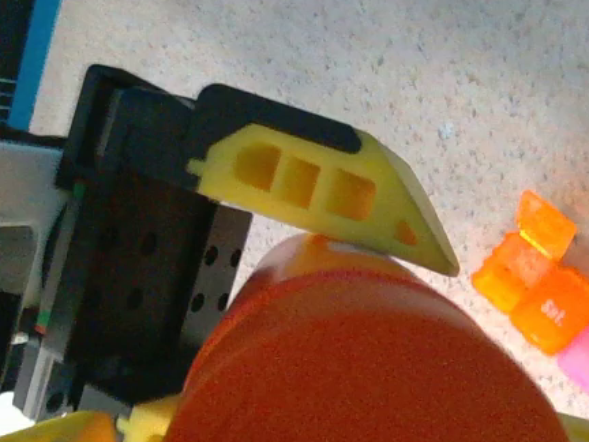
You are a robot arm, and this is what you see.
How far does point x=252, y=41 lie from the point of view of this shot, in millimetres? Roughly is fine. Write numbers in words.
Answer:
four hundred seven millimetres
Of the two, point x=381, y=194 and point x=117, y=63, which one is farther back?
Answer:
point x=117, y=63
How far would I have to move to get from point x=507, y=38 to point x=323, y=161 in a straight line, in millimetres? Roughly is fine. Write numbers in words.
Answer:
two hundred seventeen millimetres
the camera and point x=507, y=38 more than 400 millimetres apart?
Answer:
nope
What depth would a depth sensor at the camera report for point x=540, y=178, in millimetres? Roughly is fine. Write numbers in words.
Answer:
two hundred eighty-two millimetres
